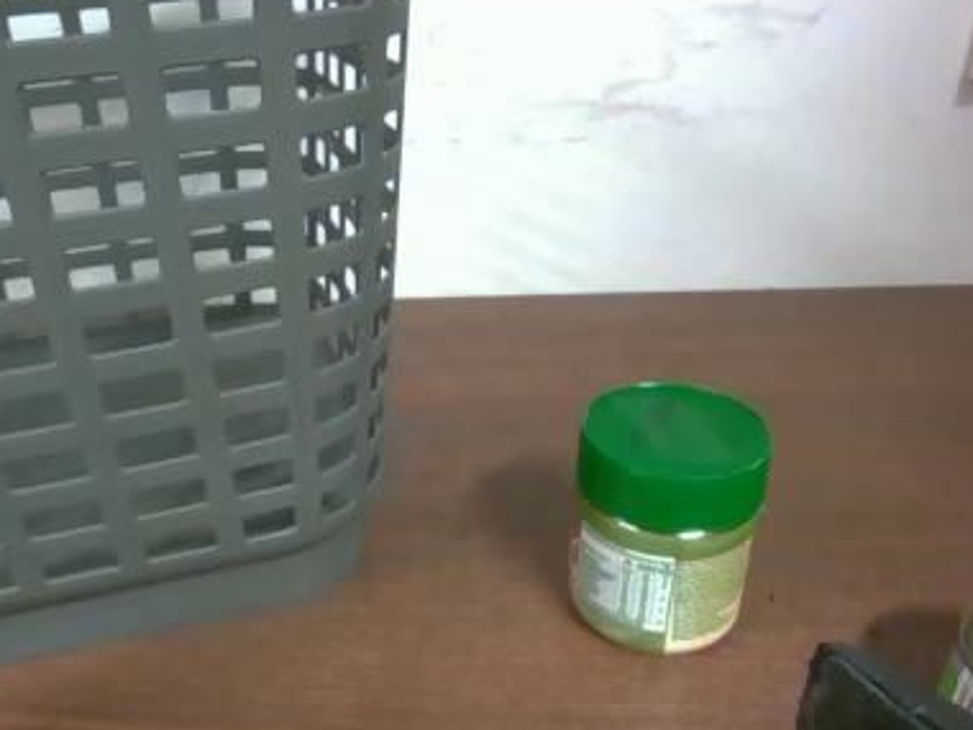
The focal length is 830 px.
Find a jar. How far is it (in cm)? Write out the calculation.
Pixel: (672, 441)
Opposite edges: (654, 652), (681, 385)
Size in the image = sqrt((681 - 654)^2 + (652 - 385)^2) = 268 px
Actual size ≈ 10.1 cm
Distance = focal length * actual size / size in the image = 830 * 10.1 / 268 = 31.3 cm
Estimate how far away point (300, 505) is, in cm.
31.4
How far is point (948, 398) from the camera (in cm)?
46.3
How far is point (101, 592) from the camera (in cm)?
31.8
